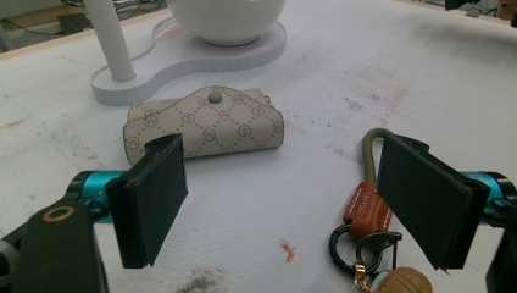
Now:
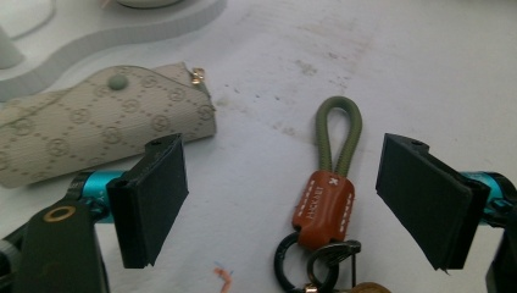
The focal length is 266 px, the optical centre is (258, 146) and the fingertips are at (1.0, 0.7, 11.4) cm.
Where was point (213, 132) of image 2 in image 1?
[280, 144]
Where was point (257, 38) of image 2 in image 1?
[312, 77]
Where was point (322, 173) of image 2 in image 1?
[368, 183]
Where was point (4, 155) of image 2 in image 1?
[136, 139]
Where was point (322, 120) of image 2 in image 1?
[368, 145]
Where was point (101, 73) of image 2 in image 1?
[202, 90]
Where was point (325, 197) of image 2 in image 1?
[371, 200]
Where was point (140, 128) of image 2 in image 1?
[229, 132]
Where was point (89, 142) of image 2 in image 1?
[193, 137]
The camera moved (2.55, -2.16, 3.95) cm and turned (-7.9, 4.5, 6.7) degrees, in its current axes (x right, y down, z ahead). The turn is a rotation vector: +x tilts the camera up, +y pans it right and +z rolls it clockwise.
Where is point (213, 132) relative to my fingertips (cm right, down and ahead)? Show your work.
Match in image 1: (280, 144)
Lens distortion: small
Without the rotation = (280, 144) rotated by (7.9, -4.5, -6.7) degrees = (257, 106)
Parallax in x = 257 - 213 = 44 px
Pixels from centre = 257 - 258 = -1 px
Depth = (focal length * move right - pixels from centre * move ahead) / parallax = (266 * 2.55 - (-1) * 3.95) / 44 = (678.3 - (-3.95)) / 44 = 682.25 / 44 = 15.5 cm
Right of the camera = (x - centre x) * depth / focal length = (213 - 258) * 15.5 / 266 = -2.6 cm
Down from the camera = (y - centre y) * depth / focal length = (132 - 146) * 15.5 / 266 = -0.8 cm
From the fingertips = (right, down, depth) - fingertips = (-2.6, -0.8, 15.5) - (1.0, 0.7, 11.4) = (-3.6, -1.5, 4.1) cm
Between the fingers? no
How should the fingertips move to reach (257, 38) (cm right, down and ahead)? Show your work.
Match in image 1: (312, 77)
Lens distortion: small
Without the rotation = (312, 77) rotated by (7.9, -4.5, -6.7) degrees = (282, 32)
Parallax in x = 282 - 257 = 25 px
Pixels from centre = 282 - 258 = 24 px
Depth = (focal length * move right - pixels from centre * move ahead) / parallax = (266 * 2.55 - 24 * 3.95) / 25 = (678.3 - 94.8) / 25 = 583.5 / 25 = 23.3 cm
Right of the camera = (x - centre x) * depth / focal length = (257 - 258) * 23.3 / 266 = -0.1 cm
Down from the camera = (y - centre y) * depth / focal length = (38 - 146) * 23.3 / 266 = -9.5 cm
From the fingertips = (right, down, depth) - fingertips = (-0.1, -9.5, 23.3) - (1.0, 0.7, 11.4) = (-1.1, -10.2, 11.9) cm
Between the fingers? no
